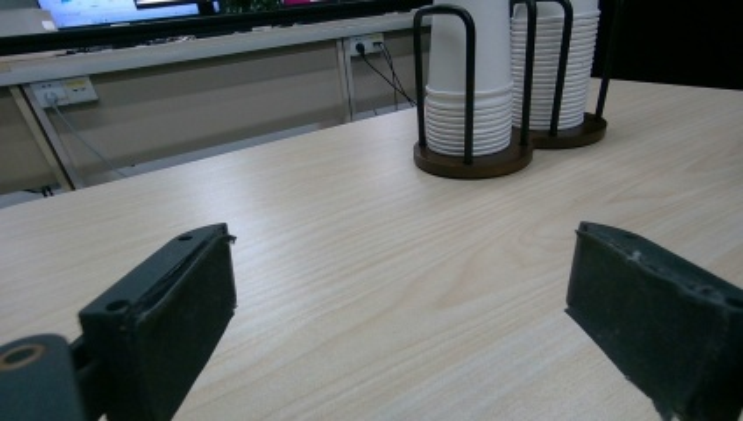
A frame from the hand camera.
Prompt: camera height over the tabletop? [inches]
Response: 5.2 inches

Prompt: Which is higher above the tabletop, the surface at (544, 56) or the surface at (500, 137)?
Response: The surface at (544, 56)

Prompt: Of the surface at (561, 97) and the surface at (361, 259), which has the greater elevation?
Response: The surface at (561, 97)

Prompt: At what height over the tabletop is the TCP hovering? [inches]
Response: 2.8 inches

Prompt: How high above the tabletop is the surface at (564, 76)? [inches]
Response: 2.6 inches

